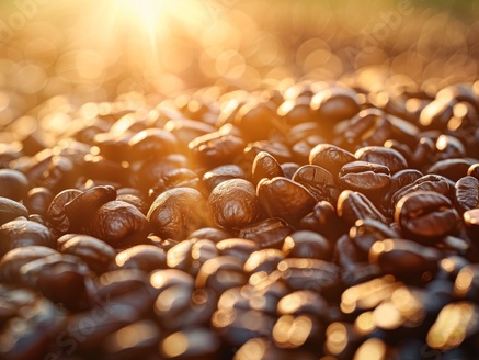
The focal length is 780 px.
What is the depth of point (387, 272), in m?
0.122
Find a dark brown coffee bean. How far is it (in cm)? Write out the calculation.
Position in the image: (403, 258)
Edges: (368, 252), (437, 262)
Apparent size = √((437 - 368)² + (262 - 252)²) = 70 px
Real size ≈ 1.1 cm
Depth = focal length × real size / apparent size = 780 × 1.1 / 70 = 12.3 cm
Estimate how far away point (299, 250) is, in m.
0.128
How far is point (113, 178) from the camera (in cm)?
16.5
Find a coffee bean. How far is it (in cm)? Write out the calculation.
Position in the image: (425, 215)
Edges: (395, 212), (459, 218)
Apparent size = √((459 - 395)² + (218 - 212)²) = 64 px
Real size ≈ 1.1 cm
Depth = focal length × real size / apparent size = 780 × 1.1 / 64 = 13.4 cm
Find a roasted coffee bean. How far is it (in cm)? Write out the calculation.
Position in the image: (60, 280)
Edges: (25, 263), (92, 295)
Apparent size = √((92 - 25)² + (295 - 263)²) = 74 px
Real size ≈ 1.1 cm
Depth = focal length × real size / apparent size = 780 × 1.1 / 74 = 11.6 cm
